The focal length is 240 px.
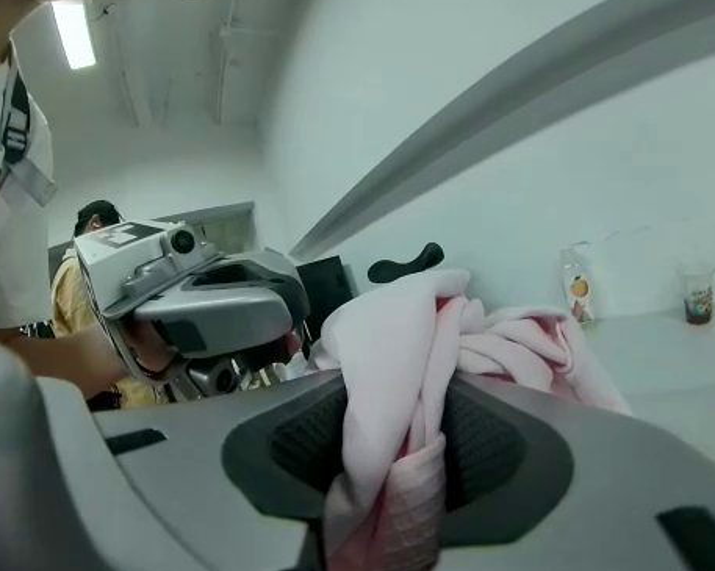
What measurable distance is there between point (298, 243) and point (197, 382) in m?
1.962

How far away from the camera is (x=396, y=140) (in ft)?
2.440

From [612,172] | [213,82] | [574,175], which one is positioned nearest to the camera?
[612,172]

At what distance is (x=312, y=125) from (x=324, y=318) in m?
1.198

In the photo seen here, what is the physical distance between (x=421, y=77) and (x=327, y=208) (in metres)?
0.896

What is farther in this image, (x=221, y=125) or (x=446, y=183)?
(x=221, y=125)

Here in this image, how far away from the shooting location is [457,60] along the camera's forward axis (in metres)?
0.445

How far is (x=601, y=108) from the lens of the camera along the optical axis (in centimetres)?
29.4

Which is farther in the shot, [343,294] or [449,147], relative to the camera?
[343,294]

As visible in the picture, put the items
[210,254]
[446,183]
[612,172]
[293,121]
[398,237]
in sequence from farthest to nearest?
[293,121], [398,237], [446,183], [612,172], [210,254]

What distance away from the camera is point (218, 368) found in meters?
0.163

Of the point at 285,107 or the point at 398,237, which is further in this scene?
the point at 285,107

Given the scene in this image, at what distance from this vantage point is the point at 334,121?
1.049 m

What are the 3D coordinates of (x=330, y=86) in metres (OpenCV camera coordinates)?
(-0.179, -1.005, 0.986)

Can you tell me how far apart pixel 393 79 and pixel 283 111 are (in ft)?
4.350

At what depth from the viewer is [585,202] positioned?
0.424 meters

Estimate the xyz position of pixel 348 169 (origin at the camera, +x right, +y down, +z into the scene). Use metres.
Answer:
(-0.059, -0.553, 1.065)

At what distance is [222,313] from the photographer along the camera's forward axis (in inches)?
4.35

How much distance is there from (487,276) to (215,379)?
853 mm

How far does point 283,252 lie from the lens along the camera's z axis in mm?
2462

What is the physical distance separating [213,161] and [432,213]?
2.468 metres

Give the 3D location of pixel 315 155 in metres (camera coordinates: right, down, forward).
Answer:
(-0.277, -0.772, 1.314)

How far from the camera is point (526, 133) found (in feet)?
1.616
